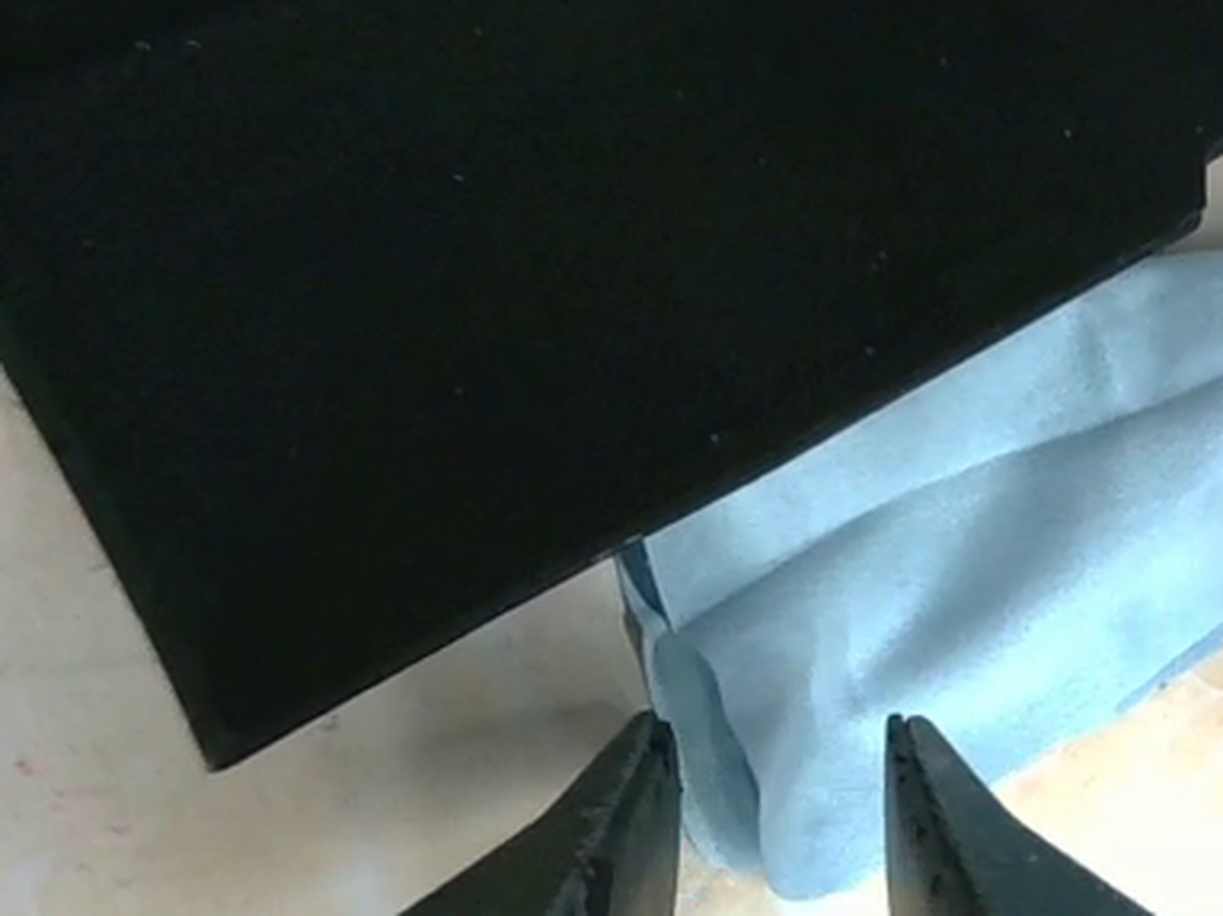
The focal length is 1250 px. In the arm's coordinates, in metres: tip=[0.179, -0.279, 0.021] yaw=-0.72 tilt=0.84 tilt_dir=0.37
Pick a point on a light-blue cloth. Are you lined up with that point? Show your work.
Light-blue cloth: pixel (1048, 525)
Going straight down, the gripper lands at: (774, 744)
Gap right in the picture ≈ 0.039 m
Gap up in the picture ≈ 0.025 m
Picture right, in the arm's axes = (cos(yaw), sin(yaw)) = (cos(-0.72), sin(-0.72)) = (0.752, -0.659)
Picture up, in the arm's axes = (-sin(yaw), cos(yaw)) = (0.659, 0.752)
Move = gap right · picture right + gap up · picture up = 0.039 · (0.752, -0.659) + 0.025 · (0.659, 0.752) = (0.046, -0.007) m
Target = tip + move = (0.179, -0.279) + (0.046, -0.007) = (0.225, -0.286) m
Distance to move = √(0.046² + (-0.007)²) = 0.047 m
Lined up (within 0.02 m)? 0.047 ≥ 0.02, so no
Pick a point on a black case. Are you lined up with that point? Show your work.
Black case: pixel (601, 205)
Going straight down, the gripper lands at: (774, 744)
Gap right in the picture ≈ -0.023 m
Gap up in the picture ≈ 0.061 m
Picture right, in the arm's axes = (cos(yaw), sin(yaw)) = (cos(-0.72), sin(-0.72)) = (0.752, -0.659)
Picture up, in the arm's axes = (-sin(yaw), cos(yaw)) = (0.659, 0.752)
Move = gap right · picture right + gap up · picture up = -0.023 · (0.752, -0.659) + 0.061 · (0.659, 0.752) = (0.023, 0.061) m
Target = tip + move = (0.179, -0.279) + (0.023, 0.061) = (0.202, -0.218) m
Distance to move = √(0.023² + 0.061²) = 0.065 m
Lined up (within 0.02 m)? 0.065 ≥ 0.02, so no
